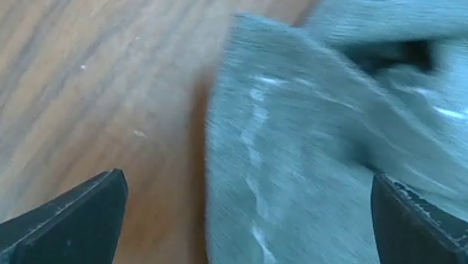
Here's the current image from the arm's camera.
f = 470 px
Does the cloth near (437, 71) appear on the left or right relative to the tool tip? right
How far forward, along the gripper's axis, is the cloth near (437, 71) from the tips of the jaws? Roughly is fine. around 0.05 meters
